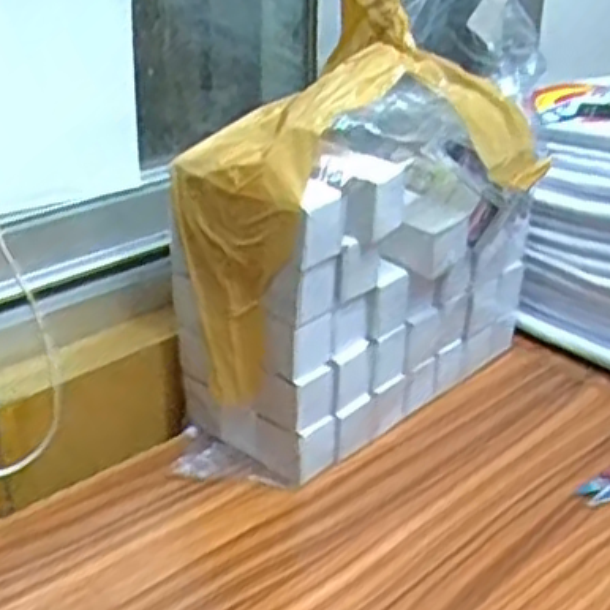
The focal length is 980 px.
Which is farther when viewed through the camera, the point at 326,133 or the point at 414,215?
the point at 414,215

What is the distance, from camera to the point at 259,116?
67.5cm

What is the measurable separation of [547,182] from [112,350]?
385 mm

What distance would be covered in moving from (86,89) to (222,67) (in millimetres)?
223

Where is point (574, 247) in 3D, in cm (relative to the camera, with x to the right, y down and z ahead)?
(22.6, -4.8, 81.3)

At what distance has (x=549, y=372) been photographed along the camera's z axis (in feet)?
2.770

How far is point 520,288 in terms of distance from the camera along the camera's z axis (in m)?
0.854

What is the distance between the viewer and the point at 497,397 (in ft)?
2.661

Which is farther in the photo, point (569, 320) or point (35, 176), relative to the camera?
point (569, 320)

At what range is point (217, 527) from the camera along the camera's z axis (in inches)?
25.98

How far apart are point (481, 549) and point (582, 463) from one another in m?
0.126

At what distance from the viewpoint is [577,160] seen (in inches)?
32.03

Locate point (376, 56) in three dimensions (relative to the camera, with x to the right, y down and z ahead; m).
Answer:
(0.049, -0.170, 0.664)

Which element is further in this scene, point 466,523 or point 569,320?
point 569,320

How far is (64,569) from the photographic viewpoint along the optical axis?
63.2 centimetres

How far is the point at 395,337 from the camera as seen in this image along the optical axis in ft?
2.416

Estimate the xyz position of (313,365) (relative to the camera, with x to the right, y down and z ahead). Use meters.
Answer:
(0.006, 0.042, 0.671)

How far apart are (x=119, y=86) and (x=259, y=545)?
0.354 meters

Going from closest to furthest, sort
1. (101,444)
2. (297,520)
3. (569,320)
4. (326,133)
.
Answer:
(326,133), (297,520), (101,444), (569,320)

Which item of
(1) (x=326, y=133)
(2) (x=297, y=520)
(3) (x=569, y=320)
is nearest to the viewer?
(1) (x=326, y=133)

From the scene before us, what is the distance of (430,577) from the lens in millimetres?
628

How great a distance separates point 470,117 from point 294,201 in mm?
151

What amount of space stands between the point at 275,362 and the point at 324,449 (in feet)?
0.274
